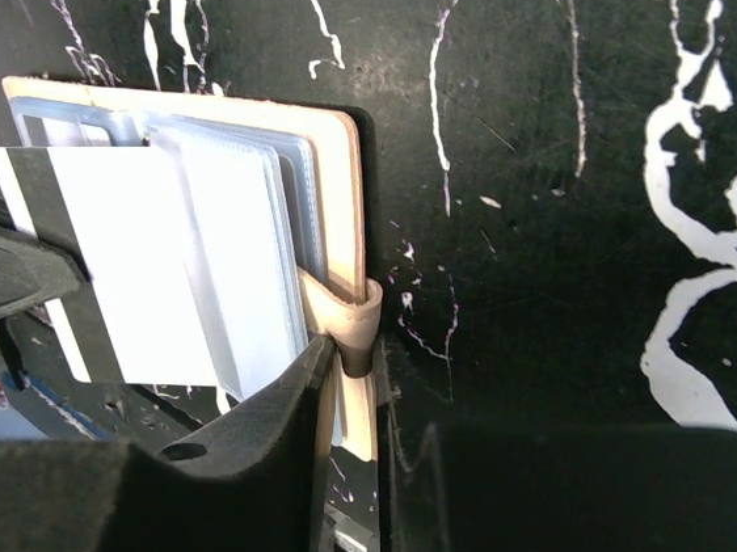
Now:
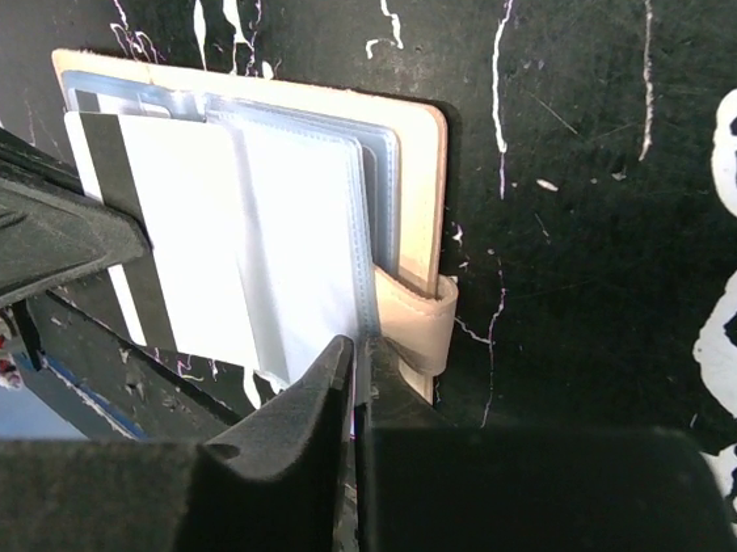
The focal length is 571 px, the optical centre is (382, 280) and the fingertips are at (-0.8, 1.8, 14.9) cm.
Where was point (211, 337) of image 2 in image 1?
[162, 365]
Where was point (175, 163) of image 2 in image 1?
[109, 188]
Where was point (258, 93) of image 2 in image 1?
[190, 109]
